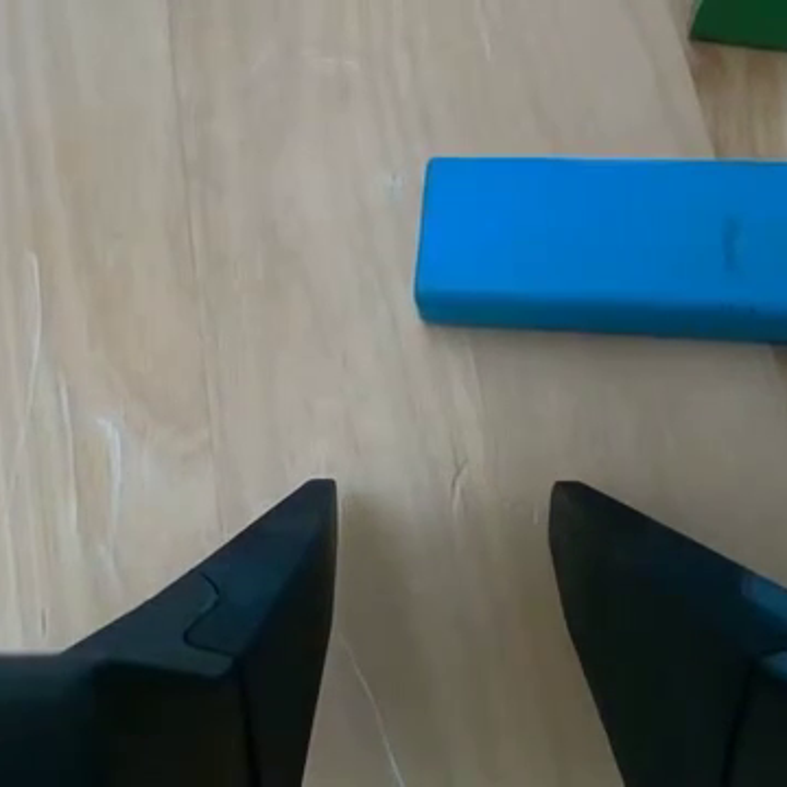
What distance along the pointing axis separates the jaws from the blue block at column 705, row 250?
0.3 inches.
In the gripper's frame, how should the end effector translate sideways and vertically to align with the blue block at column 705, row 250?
1.5 inches right / 1.6 inches up.
